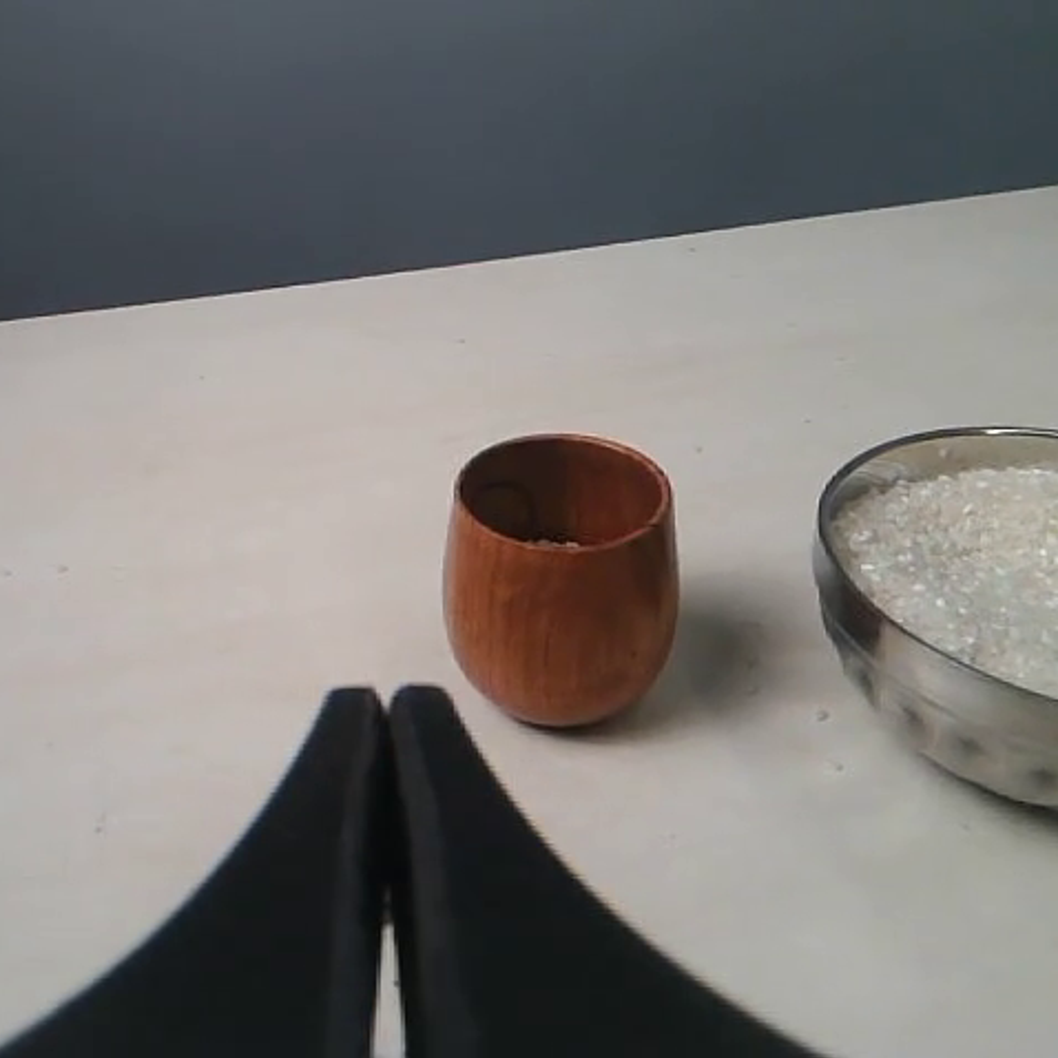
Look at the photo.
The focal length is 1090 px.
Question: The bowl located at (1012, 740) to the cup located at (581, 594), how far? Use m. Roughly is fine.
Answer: 0.11 m.

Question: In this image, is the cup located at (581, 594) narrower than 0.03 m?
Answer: No.

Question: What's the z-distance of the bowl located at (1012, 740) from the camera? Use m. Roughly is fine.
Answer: 0.28 m.

